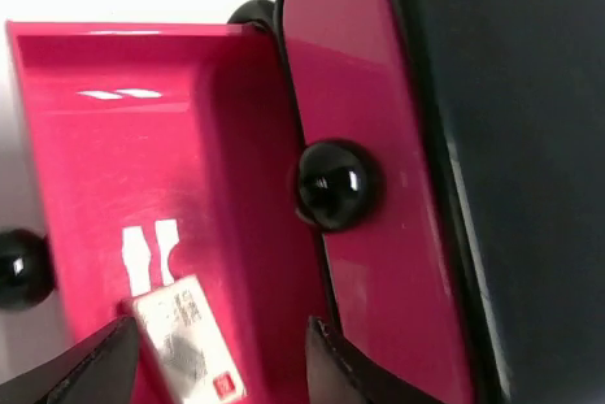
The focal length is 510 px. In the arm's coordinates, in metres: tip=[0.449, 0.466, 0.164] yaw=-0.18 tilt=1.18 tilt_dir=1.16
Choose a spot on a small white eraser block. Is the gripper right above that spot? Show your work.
Small white eraser block: at (191, 350)
Where the gripper would land: (157, 343)
Gap right in the picture ~ 0.014 m
Gap up in the picture ~ -0.002 m
Picture right, in the arm's axes = (cos(yaw), sin(yaw)) = (cos(-0.18), sin(-0.18)) = (0.984, -0.179)
Picture up, in the arm's axes = (-sin(yaw), cos(yaw)) = (0.179, 0.984)
Move = gap right * picture right + gap up * picture up = 0.014 * (0.984, -0.179) + (-0.002) * (0.179, 0.984) = (0.013, -0.004) m
Goal = tip + move = (0.449, 0.466) + (0.013, -0.004) = (0.462, 0.462) m
Distance to move = sqrt(0.013**2 + (-0.004)**2) = 0.014 m
Lined up (within 0.02 m)? 0.014 < 0.02, so yes
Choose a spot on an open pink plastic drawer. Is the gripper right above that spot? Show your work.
Open pink plastic drawer: at (86, 109)
Where the gripper would land: (157, 343)
Gap right in the picture ~ -0.032 m
Gap up in the picture ~ 0.095 m
Picture right, in the arm's axes = (cos(yaw), sin(yaw)) = (cos(-0.18), sin(-0.18)) = (0.984, -0.179)
Picture up, in the arm's axes = (-sin(yaw), cos(yaw)) = (0.179, 0.984)
Move = gap right * picture right + gap up * picture up = -0.032 * (0.984, -0.179) + 0.095 * (0.179, 0.984) = (-0.014, 0.099) m
Goal = tip + move = (0.449, 0.466) + (-0.014, 0.099) = (0.435, 0.565) m
Distance to move = sqrt((-0.014)**2 + 0.099**2) = 0.100 m
Lined up (within 0.02 m)? 0.100 >= 0.02, so no
